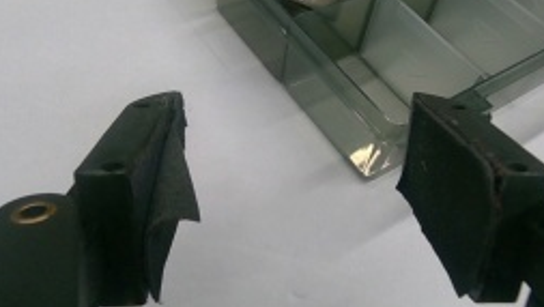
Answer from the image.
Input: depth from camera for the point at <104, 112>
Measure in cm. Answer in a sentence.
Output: The z-distance from the camera to the point at <104, 112> is 20.2 cm.
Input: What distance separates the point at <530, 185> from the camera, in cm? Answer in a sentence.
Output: The camera is separated from the point at <530, 185> by 7.7 cm.
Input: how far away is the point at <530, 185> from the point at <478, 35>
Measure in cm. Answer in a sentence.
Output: As the crow flies, the point at <478, 35> to the point at <530, 185> is 17.6 cm.
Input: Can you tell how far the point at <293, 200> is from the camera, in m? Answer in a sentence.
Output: The z-distance from the camera to the point at <293, 200> is 0.188 m.
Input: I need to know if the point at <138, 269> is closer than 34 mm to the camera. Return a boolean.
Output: false
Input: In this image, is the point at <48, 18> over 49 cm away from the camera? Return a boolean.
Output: false
